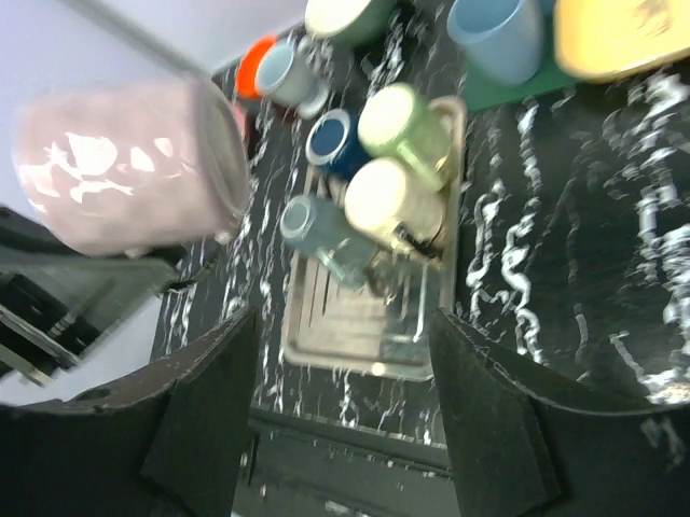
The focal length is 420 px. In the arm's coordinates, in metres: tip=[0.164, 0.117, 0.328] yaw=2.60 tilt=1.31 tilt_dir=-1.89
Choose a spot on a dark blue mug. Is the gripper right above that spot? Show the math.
Dark blue mug: at (336, 153)
Where the gripper would land: (569, 379)
Gap right in the picture ≈ -0.192 m
Gap up in the picture ≈ 0.275 m
Picture right, in the arm's axes = (cos(yaw), sin(yaw)) = (cos(2.60), sin(2.60)) = (-0.857, 0.516)
Picture up, in the arm's axes = (-sin(yaw), cos(yaw)) = (-0.516, -0.857)
Move = gap right × picture right + gap up × picture up = -0.192 × (-0.857, 0.516) + 0.275 × (-0.516, -0.857) = (0.023, -0.335) m
Goal = tip + move = (0.164, 0.117) + (0.023, -0.335) = (0.187, -0.218) m
Length of the move = √(0.023² + (-0.335)²) = 0.336 m
Lined up (within 0.02 m)? 0.336 ≥ 0.02, so no
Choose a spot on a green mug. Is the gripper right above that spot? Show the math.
Green mug: at (399, 128)
Where the gripper would land: (569, 379)
Gap right in the picture ≈ -0.101 m
Gap up in the picture ≈ 0.265 m
Picture right, in the arm's axes = (cos(yaw), sin(yaw)) = (cos(2.60), sin(2.60)) = (-0.857, 0.516)
Picture up, in the arm's axes = (-sin(yaw), cos(yaw)) = (-0.516, -0.857)
Move = gap right × picture right + gap up × picture up = -0.101 × (-0.857, 0.516) + 0.265 × (-0.516, -0.857) = (-0.050, -0.279) m
Goal = tip + move = (0.164, 0.117) + (-0.050, -0.279) = (0.114, -0.162) m
Length of the move = √((-0.050)² + (-0.279)²) = 0.283 m
Lined up (within 0.02 m)? 0.283 ≥ 0.02, so no
